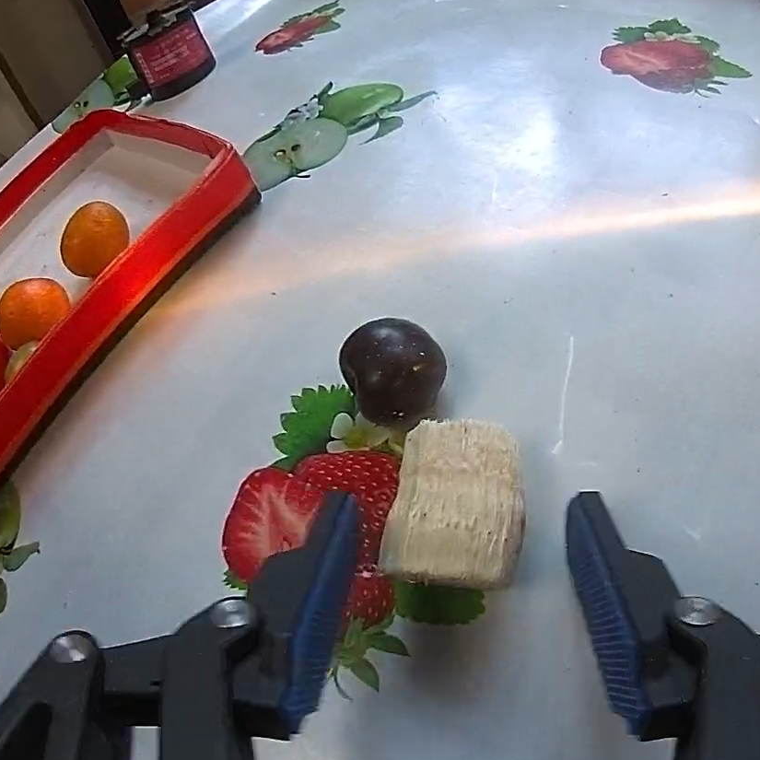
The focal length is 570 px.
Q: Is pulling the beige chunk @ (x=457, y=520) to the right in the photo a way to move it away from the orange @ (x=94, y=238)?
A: yes
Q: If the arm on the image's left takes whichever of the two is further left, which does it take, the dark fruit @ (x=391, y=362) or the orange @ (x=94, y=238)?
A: the orange
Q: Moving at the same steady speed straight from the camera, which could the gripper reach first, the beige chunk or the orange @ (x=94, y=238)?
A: the beige chunk
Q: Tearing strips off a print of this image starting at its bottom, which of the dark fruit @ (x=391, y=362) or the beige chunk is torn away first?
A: the beige chunk
